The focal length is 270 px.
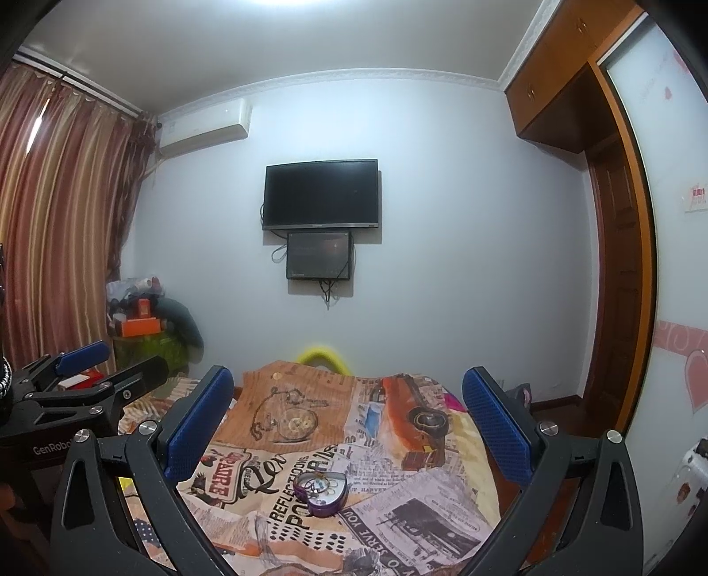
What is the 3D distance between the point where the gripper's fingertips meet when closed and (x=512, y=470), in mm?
90

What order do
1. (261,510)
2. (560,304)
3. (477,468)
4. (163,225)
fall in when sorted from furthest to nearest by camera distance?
(163,225)
(560,304)
(477,468)
(261,510)

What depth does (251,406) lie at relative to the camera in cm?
82.7

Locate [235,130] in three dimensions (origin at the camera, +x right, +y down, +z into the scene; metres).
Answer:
(-0.808, -1.197, 1.638)

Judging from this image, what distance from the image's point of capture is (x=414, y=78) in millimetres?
1535

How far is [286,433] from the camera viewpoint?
0.739 metres

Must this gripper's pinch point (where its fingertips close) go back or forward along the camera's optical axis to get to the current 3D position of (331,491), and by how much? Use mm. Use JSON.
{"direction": "forward", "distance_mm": 272}

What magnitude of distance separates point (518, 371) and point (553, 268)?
77.3cm

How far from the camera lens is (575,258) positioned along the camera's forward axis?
4.837 ft

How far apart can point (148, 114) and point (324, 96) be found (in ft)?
5.239

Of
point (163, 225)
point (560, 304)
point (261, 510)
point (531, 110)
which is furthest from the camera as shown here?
point (163, 225)

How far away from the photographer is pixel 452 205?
1.577 metres

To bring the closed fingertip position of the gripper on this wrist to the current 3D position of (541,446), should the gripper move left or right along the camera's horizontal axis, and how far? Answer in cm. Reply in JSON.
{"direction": "right", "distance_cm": 6.8}

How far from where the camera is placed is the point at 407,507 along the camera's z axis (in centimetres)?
36.4

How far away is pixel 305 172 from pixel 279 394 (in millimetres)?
1323

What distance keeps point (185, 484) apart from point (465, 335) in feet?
5.433

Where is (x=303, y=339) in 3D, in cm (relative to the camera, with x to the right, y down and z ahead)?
(-26.5, 29.8, 173.3)

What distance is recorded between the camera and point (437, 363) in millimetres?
1649

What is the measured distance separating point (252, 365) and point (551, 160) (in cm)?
270.7

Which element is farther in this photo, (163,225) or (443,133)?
(163,225)

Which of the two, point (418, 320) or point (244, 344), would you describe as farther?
point (244, 344)

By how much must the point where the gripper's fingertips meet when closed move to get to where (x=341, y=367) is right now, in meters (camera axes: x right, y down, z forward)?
(-0.024, 0.436, 1.570)

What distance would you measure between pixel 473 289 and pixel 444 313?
243 millimetres

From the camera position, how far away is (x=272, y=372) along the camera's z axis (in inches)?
37.39

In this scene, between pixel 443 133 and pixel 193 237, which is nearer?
pixel 443 133

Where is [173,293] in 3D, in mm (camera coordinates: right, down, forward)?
(-1327, 6, 1822)

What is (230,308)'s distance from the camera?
177.5 cm
